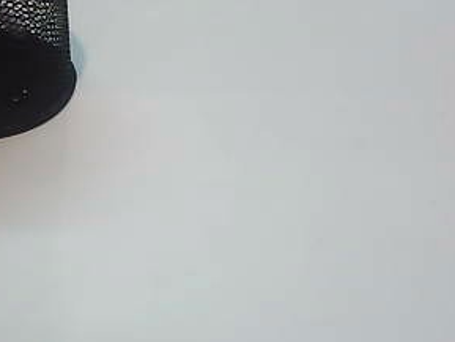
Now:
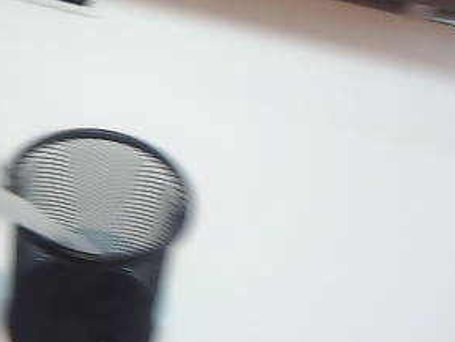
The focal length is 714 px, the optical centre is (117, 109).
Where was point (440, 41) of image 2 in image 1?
out of view
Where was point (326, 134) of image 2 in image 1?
out of view
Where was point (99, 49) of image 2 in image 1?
out of view
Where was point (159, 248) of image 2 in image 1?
out of view
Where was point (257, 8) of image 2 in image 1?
out of view
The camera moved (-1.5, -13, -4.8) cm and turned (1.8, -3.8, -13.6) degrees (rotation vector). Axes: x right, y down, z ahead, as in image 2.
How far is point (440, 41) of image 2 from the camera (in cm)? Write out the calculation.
Match in image 1: out of view, so can't triangulate
Depth by eye ≈ 73.1 cm
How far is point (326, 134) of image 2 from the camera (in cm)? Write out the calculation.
Match in image 1: out of view, so can't triangulate
Depth by eye ≈ 57.5 cm
